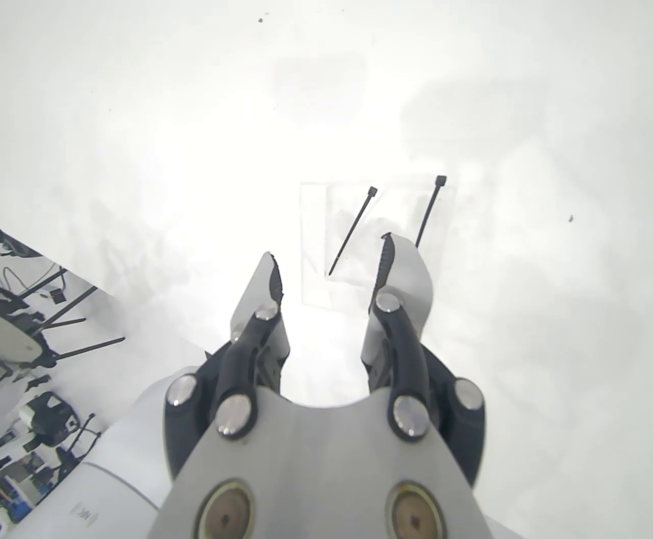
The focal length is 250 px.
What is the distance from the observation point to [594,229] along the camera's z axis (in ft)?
0.445

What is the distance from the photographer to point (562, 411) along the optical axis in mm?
169

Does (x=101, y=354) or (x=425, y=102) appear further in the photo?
(x=101, y=354)

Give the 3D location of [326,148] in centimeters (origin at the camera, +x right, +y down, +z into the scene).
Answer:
(-0.3, -8.3, 17.5)

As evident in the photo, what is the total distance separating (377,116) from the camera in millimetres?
156

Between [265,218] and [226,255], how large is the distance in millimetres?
70

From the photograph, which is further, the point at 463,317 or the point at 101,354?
the point at 101,354

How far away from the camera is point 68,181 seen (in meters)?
0.304

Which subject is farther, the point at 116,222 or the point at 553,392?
the point at 116,222

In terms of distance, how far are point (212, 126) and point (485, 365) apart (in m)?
0.304

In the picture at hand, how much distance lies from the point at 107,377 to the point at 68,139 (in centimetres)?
323.0

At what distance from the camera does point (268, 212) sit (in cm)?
21.1

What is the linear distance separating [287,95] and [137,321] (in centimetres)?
228.1

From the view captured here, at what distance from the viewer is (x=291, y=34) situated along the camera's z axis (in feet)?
0.515

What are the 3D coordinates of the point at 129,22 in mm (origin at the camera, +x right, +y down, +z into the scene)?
(-177, -205, 195)

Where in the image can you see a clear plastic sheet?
(313, 287)

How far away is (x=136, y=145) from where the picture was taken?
240 millimetres

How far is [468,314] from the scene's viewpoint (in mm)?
174
